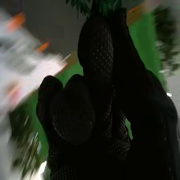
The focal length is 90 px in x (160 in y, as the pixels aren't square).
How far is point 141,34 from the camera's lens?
1295 mm

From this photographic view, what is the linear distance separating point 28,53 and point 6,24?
0.079m

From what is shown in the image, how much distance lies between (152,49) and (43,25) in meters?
1.482

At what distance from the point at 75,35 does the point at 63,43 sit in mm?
36

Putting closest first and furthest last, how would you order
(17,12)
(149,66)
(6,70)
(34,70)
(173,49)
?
1. (17,12)
2. (6,70)
3. (34,70)
4. (149,66)
5. (173,49)

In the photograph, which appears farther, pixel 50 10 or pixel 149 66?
pixel 149 66

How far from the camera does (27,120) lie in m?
2.472

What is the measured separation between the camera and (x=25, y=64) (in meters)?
0.249

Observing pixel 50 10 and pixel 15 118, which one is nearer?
pixel 50 10

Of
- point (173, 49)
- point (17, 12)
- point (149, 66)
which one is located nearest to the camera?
point (17, 12)

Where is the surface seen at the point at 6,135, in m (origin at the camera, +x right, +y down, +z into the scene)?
(-2.013, 0.615, 2.139)

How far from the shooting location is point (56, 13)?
18.0 cm

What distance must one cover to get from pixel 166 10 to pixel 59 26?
9.042ft

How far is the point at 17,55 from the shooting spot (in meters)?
0.209

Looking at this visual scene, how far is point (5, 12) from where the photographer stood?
0.133 meters

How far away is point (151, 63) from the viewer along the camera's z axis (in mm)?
1274

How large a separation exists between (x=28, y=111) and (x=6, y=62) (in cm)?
277.5

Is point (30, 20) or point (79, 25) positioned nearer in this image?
point (30, 20)

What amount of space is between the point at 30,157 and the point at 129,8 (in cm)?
307.9

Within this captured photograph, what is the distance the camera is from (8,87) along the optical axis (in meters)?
0.291

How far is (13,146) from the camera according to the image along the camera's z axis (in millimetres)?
2257

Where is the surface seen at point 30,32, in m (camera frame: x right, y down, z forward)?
(-0.121, -0.064, 0.180)

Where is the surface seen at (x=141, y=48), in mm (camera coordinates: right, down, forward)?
(730, -328, 1292)
